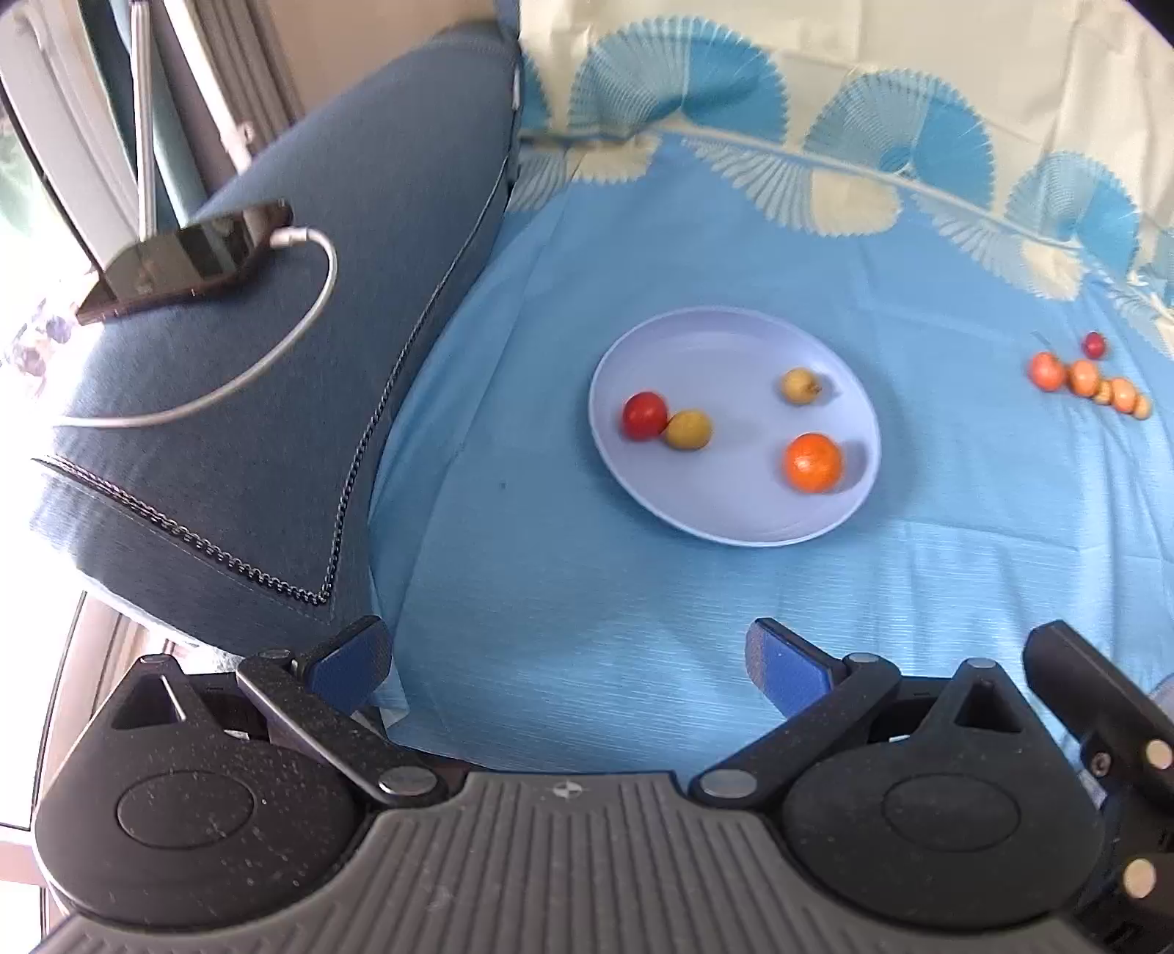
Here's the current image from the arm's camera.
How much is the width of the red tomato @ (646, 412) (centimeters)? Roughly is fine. Best guess: 3 cm.
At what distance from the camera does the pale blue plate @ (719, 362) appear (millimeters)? I'd say 374 mm.
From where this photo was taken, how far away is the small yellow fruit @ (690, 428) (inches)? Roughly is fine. Roughly 13 in from the viewpoint.
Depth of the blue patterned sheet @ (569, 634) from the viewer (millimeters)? That's 292 mm.
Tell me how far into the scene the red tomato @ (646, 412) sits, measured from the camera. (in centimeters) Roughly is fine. The red tomato @ (646, 412) sits about 33 cm away.
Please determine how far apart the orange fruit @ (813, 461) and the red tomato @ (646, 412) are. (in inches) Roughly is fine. Estimated: 4 in.
